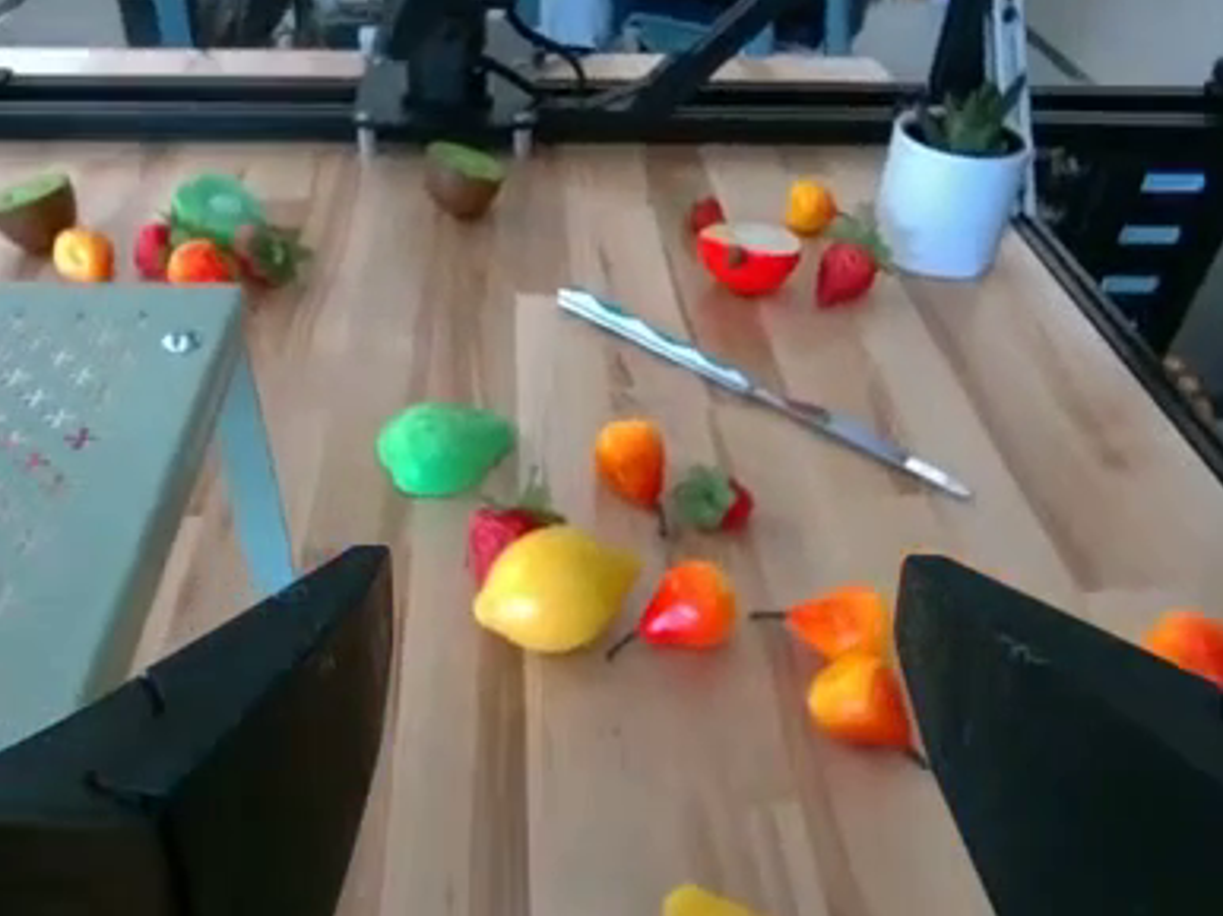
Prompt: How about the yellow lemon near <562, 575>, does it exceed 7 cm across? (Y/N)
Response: N

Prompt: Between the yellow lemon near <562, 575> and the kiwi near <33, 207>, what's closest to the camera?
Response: yellow lemon

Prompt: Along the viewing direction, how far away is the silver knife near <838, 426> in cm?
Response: 47.7

